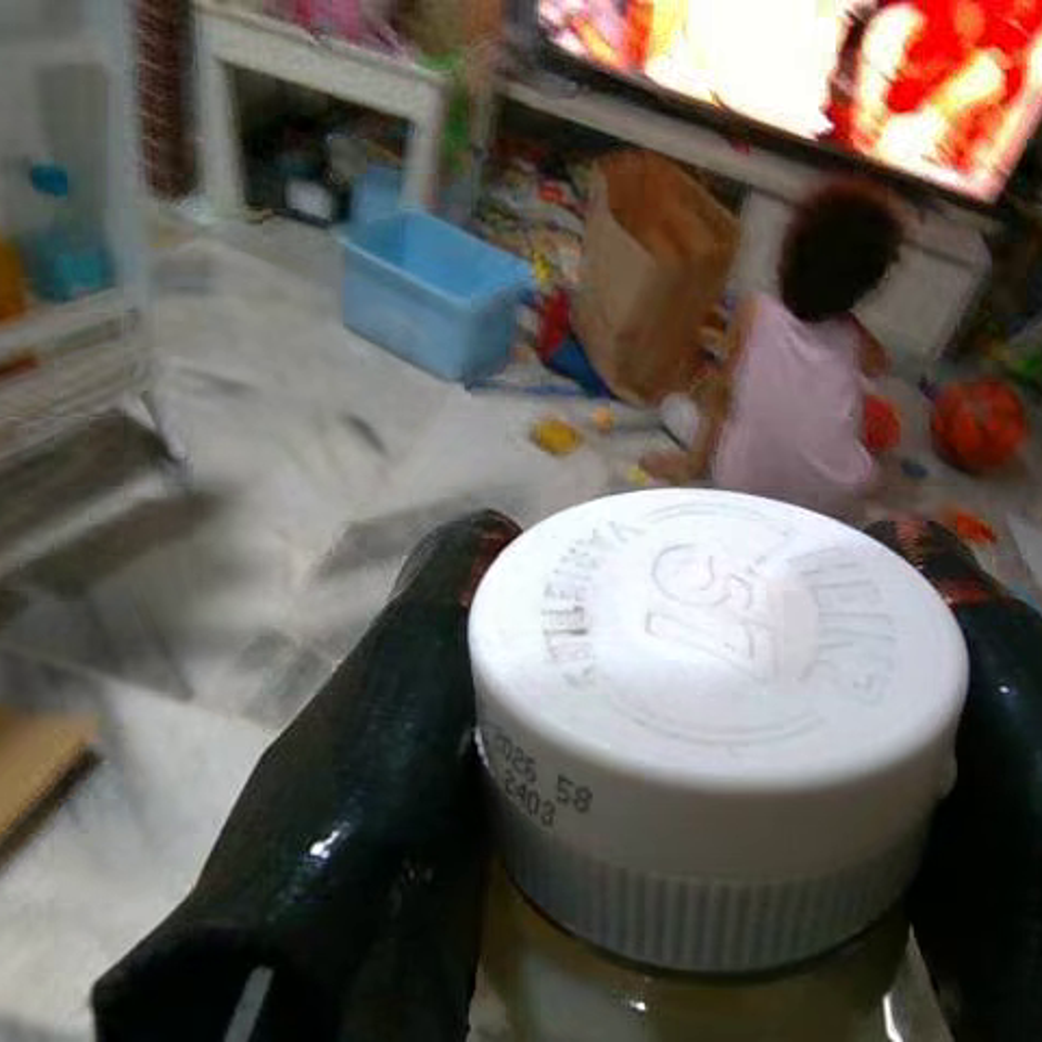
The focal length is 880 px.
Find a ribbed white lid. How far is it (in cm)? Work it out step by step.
Location: (717, 695)
Endpoints: (475, 696), (954, 768)
Size in pixels = sqrt((954 - 475)^2 + (768 - 696)^2) = 484 px
True size ≈ 3.4 cm
Depth = focal length * true size / size in pixels = 880 * 3.4 / 484 = 6.2 cm
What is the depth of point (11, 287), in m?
0.826
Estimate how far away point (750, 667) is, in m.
0.062
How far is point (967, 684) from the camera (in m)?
0.066
